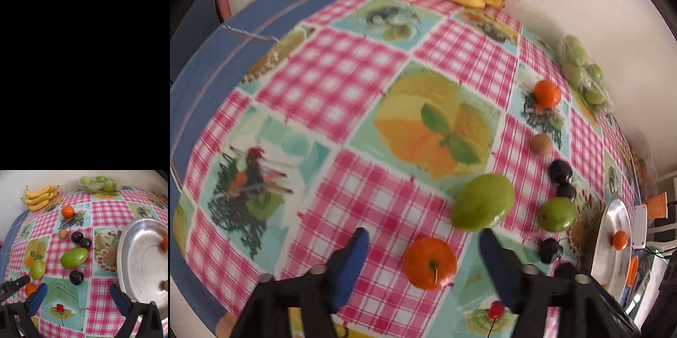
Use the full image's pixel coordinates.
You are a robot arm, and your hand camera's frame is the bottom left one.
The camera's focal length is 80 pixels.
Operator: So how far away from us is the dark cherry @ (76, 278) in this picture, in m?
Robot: 0.137 m
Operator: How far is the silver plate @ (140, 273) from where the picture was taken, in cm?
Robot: 12.7 cm
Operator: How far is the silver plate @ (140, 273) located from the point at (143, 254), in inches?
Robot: 1.7 in
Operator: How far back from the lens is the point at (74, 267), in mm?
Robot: 149 mm
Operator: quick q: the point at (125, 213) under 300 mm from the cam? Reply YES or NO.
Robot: YES
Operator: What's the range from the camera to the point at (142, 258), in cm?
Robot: 13.7 cm
